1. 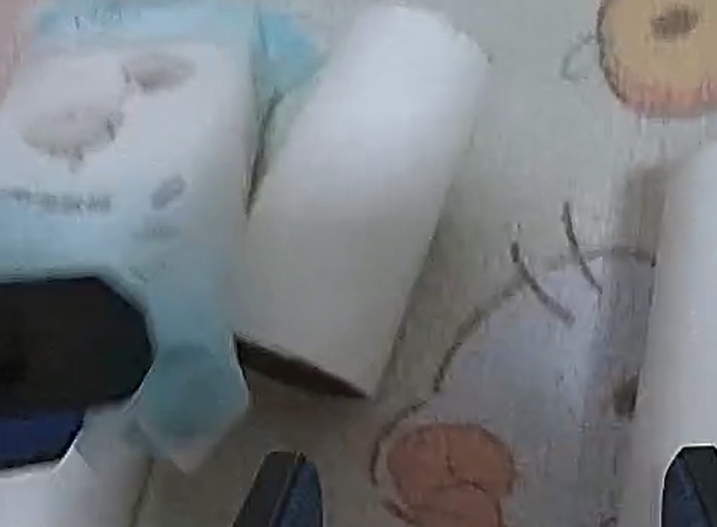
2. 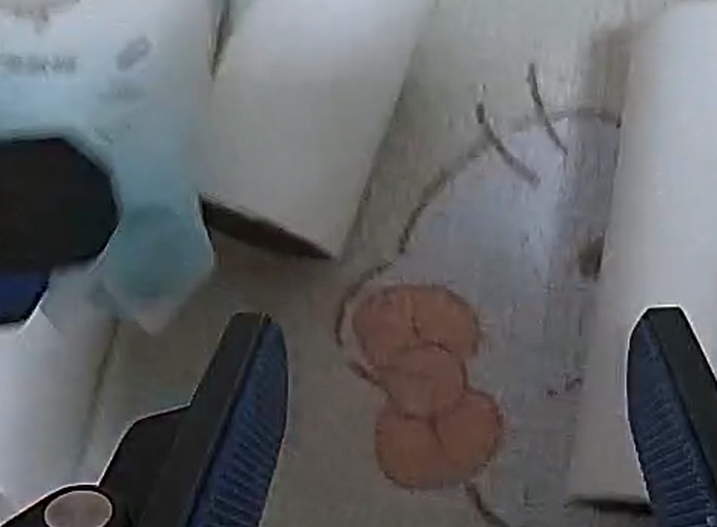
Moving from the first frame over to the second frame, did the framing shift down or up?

Down

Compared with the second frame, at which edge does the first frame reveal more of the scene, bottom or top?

Top

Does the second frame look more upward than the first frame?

No

